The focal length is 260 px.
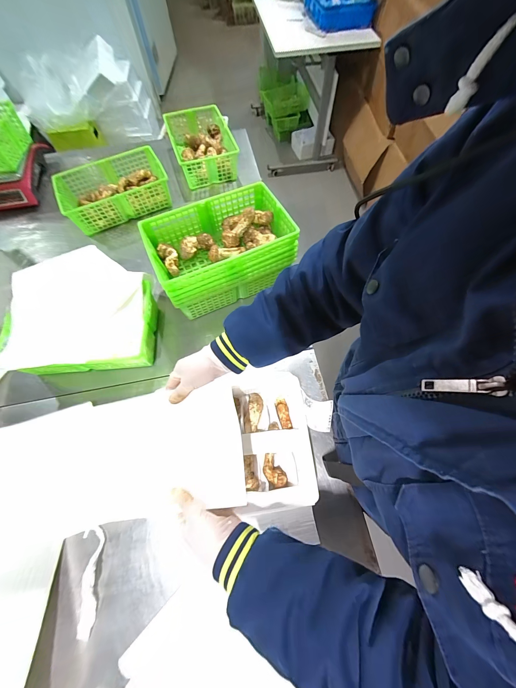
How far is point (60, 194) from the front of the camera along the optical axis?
792 millimetres

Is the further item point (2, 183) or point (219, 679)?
point (2, 183)

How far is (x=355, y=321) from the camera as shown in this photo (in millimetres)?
365

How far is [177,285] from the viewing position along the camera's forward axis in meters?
0.563

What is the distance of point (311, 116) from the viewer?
2.137 m

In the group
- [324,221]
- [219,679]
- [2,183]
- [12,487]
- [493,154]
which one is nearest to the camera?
[493,154]

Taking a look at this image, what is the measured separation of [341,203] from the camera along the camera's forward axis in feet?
7.371

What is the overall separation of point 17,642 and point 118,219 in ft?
3.244

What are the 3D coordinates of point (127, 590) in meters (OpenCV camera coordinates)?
(-0.241, 0.457, 0.479)

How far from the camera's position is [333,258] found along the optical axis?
31.9cm

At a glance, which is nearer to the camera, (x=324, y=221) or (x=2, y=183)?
(x=2, y=183)

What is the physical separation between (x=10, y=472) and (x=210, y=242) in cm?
65.3

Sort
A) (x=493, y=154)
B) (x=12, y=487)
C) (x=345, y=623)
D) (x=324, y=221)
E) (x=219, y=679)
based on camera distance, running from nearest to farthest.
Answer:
1. (x=493, y=154)
2. (x=345, y=623)
3. (x=219, y=679)
4. (x=12, y=487)
5. (x=324, y=221)

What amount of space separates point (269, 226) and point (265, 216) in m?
0.035

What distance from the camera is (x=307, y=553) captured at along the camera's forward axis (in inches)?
11.93

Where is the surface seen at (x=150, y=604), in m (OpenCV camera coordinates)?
(-0.194, 0.471, 0.467)

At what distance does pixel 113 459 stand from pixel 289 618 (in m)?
0.362

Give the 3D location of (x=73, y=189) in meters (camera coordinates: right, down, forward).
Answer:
(-0.612, -0.513, 0.856)

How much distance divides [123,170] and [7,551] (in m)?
1.065

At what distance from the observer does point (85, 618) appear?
45.3 centimetres

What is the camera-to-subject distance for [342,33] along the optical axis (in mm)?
1475

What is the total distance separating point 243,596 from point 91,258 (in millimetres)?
736
